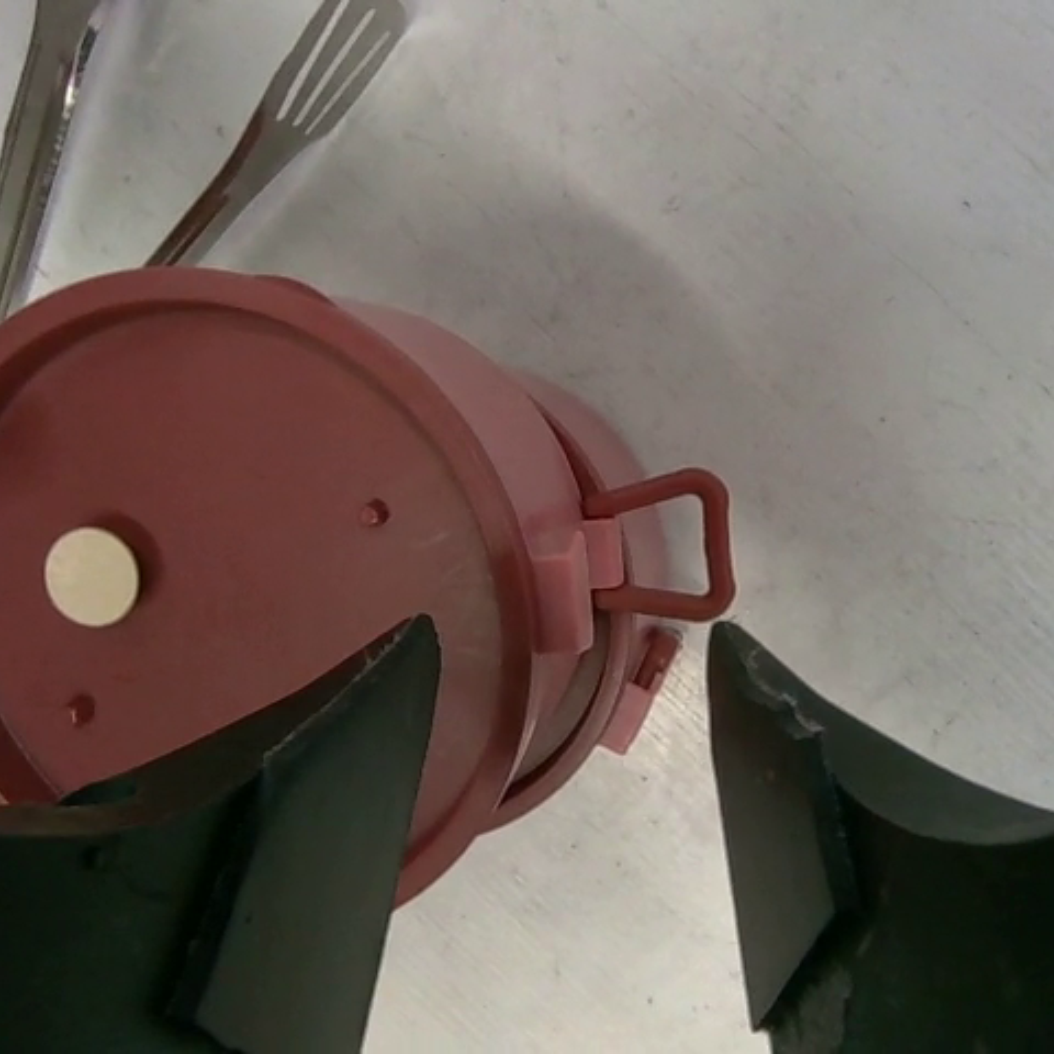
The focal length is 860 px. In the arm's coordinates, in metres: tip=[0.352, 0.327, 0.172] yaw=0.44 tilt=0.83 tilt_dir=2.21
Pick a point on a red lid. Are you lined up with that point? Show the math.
Red lid: pixel (295, 488)
Where the gripper would land if lowered straight down: (626, 595)
Offset right in the image ~ -0.064 m
Offset up in the image ~ 0.024 m
Image right, in the arm's axes = (cos(yaw), sin(yaw)) = (cos(0.44), sin(0.44)) = (0.905, 0.426)
Image up, in the arm's axes = (-sin(yaw), cos(yaw)) = (-0.426, 0.905)
Move = offset right * image right + offset up * image up = -0.064 * (0.905, 0.426) + 0.024 * (-0.426, 0.905) = (-0.068, -0.006) m
New position = tip + move = (0.352, 0.327) + (-0.068, -0.006) = (0.284, 0.321) m
Length of the move = sqrt((-0.068)**2 + (-0.006)**2) = 0.068 m
Lined up (within 0.02 m)? 0.068 >= 0.02, so no
